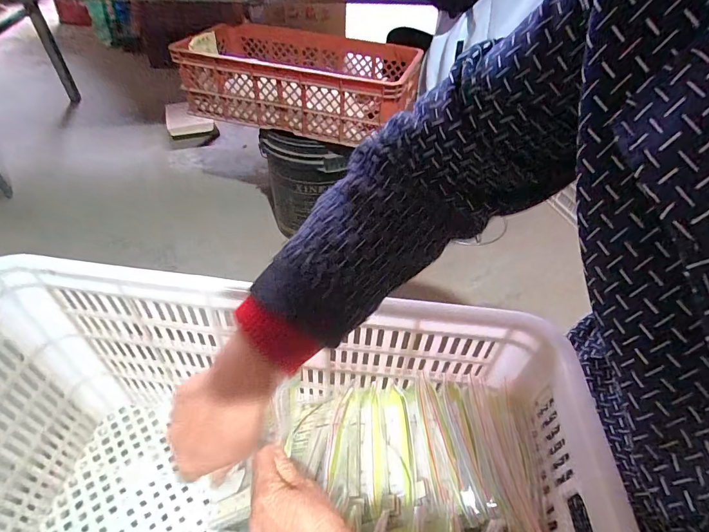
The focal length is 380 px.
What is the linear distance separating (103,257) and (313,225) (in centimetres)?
112.3

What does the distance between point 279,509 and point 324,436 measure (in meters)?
0.14

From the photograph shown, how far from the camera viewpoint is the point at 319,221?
30.1 cm

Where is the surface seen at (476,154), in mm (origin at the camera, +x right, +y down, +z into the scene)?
(85, -77, 264)

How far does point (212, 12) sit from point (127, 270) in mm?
1154

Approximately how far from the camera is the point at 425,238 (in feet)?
1.01

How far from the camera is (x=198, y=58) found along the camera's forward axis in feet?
3.22

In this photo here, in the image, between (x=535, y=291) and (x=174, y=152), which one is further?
(x=174, y=152)

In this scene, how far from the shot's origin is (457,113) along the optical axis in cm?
25.8

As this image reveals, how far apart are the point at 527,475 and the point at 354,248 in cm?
28.5

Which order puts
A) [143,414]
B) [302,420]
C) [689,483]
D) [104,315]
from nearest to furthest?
[689,483] < [104,315] < [302,420] < [143,414]

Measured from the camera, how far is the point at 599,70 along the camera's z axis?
0.18 m

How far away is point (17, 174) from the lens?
146.9 cm

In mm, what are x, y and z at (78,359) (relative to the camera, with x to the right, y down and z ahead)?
(-372, 125, 511)

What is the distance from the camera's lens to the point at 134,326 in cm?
45.4

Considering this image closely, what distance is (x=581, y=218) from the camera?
0.20 metres

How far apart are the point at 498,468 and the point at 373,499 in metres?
0.14

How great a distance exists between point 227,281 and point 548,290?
3.560 ft

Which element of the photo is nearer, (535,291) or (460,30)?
(460,30)

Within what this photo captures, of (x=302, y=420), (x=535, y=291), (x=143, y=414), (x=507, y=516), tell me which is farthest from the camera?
(x=535, y=291)

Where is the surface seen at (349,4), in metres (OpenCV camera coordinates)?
(-0.016, -0.843, 1.219)

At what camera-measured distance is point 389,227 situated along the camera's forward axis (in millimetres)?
295

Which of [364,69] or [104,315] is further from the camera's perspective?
[364,69]
